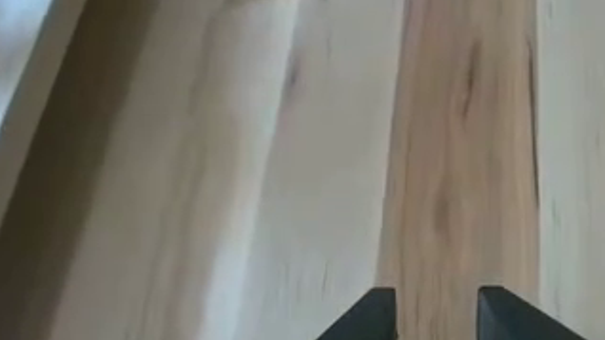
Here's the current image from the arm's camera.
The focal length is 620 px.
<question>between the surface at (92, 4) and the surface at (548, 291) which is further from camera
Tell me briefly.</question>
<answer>The surface at (92, 4) is the farther one.</answer>
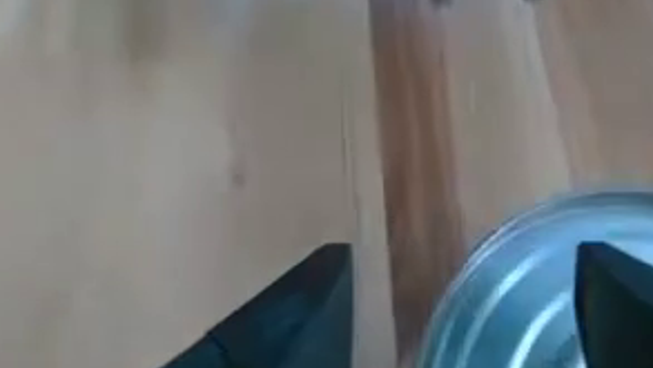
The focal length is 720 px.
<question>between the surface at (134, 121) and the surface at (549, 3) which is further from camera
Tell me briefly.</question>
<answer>The surface at (549, 3) is the farther one.</answer>
